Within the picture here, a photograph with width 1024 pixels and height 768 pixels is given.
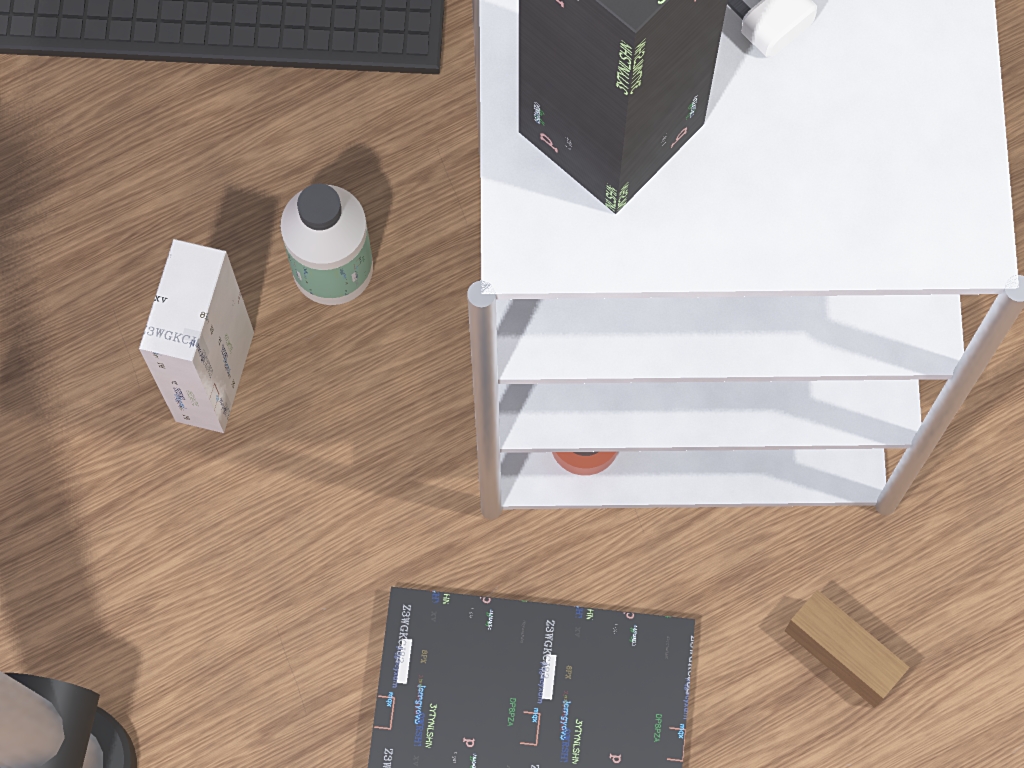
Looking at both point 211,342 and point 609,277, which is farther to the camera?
point 211,342

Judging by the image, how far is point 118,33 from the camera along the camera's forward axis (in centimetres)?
171.7

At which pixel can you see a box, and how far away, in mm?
(197,335), 1482 mm

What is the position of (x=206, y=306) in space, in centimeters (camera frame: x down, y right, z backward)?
(-5.1, -20.3, -148.9)

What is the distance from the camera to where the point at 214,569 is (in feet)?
5.271

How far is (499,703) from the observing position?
1557mm

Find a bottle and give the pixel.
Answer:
(327, 244)

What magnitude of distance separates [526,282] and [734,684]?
0.495m

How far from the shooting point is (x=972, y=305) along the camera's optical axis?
166.6 cm

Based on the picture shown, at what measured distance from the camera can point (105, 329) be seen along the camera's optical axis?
1662 mm

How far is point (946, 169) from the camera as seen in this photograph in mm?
1209

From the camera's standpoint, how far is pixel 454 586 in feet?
5.257

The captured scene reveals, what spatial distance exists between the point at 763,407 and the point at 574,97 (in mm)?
420

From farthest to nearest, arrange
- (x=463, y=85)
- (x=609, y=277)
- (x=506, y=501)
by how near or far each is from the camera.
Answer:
(x=463, y=85), (x=506, y=501), (x=609, y=277)

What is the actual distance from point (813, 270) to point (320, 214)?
471 millimetres

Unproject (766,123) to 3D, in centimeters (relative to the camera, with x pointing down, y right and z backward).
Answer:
(-14.1, 13.8, -121.7)

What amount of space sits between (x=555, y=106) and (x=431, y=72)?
0.591 metres

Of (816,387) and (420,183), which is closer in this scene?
(816,387)

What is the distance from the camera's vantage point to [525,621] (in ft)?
5.166
